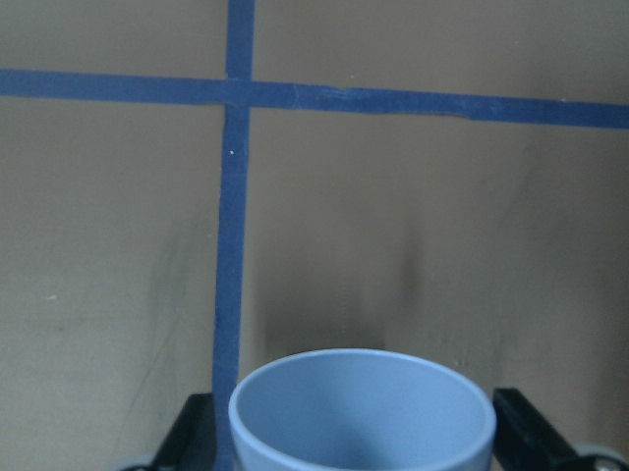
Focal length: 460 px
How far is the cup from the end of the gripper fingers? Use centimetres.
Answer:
approx. 1.5 cm
